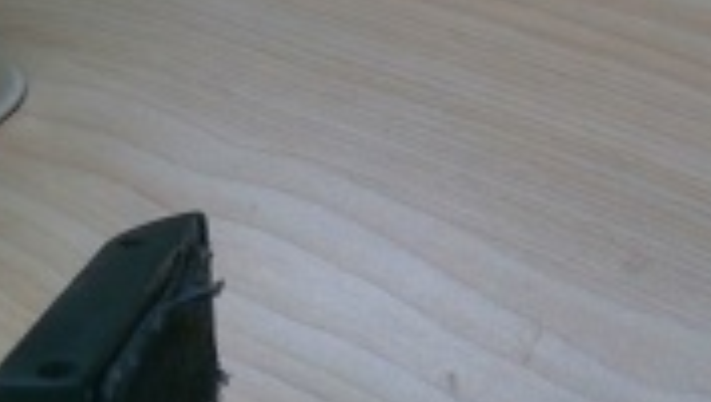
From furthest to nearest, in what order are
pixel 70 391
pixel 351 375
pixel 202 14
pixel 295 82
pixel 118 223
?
pixel 202 14 > pixel 295 82 > pixel 118 223 > pixel 351 375 > pixel 70 391

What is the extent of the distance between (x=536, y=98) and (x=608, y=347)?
8.3 cm

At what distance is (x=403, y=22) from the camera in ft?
0.914

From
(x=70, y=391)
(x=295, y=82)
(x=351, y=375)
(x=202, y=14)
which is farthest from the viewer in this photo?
(x=202, y=14)

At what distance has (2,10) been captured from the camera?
1.047 feet

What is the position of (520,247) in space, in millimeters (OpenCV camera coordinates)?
(41, 11, 213)

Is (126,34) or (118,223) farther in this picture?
(126,34)

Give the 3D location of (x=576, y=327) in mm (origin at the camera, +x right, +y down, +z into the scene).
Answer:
(50, 29, 196)

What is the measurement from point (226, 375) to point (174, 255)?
0.119m

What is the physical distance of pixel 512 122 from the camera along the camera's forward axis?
0.242m

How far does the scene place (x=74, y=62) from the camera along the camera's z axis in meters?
0.291

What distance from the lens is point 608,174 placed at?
0.224 m

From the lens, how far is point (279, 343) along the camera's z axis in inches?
8.13

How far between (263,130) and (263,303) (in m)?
0.060

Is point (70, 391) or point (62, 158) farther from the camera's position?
point (62, 158)

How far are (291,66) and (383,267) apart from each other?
0.279 feet

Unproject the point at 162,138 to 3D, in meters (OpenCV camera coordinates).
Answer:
(-0.056, -0.018, 0.258)

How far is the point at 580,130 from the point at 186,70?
0.124m

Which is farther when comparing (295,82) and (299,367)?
(295,82)

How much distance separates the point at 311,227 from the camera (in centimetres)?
22.8

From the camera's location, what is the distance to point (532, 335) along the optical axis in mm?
197

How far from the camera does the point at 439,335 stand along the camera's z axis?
20.1 cm

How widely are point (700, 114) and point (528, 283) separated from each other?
73 mm
